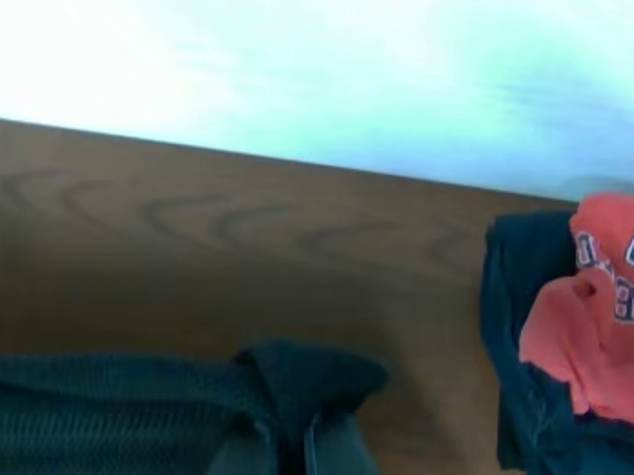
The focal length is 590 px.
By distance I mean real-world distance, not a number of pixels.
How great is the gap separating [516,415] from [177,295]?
35.3cm

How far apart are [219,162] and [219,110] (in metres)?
0.082

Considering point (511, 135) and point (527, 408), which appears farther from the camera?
point (511, 135)

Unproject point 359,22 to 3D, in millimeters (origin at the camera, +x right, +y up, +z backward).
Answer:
(37, 190, -517)

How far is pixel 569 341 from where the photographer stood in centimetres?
45.3

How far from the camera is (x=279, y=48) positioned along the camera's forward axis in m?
0.564

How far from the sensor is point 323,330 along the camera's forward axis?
1.988ft

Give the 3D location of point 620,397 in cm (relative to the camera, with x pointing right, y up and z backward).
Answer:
(21.7, -11.5, -43.7)

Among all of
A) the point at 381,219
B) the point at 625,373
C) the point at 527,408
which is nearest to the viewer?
the point at 625,373

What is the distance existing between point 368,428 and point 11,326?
1.296 feet

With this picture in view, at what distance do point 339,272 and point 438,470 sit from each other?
0.706ft

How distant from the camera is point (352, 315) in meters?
0.611

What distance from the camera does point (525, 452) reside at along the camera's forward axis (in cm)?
49.3

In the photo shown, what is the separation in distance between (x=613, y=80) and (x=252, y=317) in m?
0.402

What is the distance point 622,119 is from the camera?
21.40 inches

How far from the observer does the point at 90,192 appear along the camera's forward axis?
2.356 feet

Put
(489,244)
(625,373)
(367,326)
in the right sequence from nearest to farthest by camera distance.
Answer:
(625,373), (489,244), (367,326)

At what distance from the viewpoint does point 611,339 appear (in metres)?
0.454

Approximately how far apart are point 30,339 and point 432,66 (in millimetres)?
498

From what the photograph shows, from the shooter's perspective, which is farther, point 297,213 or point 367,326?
point 297,213

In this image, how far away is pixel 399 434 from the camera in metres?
0.549

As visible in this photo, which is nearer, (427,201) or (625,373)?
(625,373)

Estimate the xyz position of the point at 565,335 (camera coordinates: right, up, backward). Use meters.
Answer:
(0.186, -0.073, -0.454)
